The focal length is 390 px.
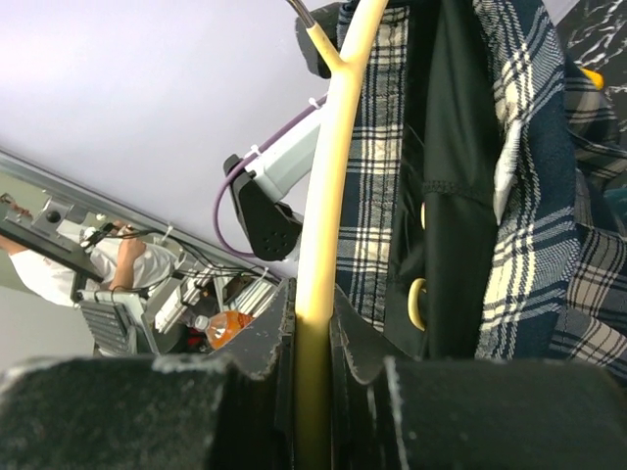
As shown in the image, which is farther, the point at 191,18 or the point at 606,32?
the point at 606,32

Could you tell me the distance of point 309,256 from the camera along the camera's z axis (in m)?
0.111

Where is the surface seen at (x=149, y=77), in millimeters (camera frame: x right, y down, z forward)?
(-292, -281, 661)

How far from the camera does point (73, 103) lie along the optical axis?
2.116ft

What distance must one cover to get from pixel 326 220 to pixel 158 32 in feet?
2.205

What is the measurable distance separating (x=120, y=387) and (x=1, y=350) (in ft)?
9.920

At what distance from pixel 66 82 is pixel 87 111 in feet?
0.168

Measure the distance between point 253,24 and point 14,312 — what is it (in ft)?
8.757

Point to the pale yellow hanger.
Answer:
(328, 186)

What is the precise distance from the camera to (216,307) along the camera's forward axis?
133.8cm

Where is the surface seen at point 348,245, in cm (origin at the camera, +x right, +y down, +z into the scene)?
(1.5, 0.3, 18.7)

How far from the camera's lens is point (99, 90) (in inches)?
25.48

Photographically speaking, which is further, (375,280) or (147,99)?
(147,99)

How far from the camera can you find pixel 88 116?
66.3 cm

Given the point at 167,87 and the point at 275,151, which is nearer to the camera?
the point at 275,151

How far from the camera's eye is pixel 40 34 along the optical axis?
0.583 metres

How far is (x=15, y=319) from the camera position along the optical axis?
2.405m

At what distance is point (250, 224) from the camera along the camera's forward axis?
479 millimetres
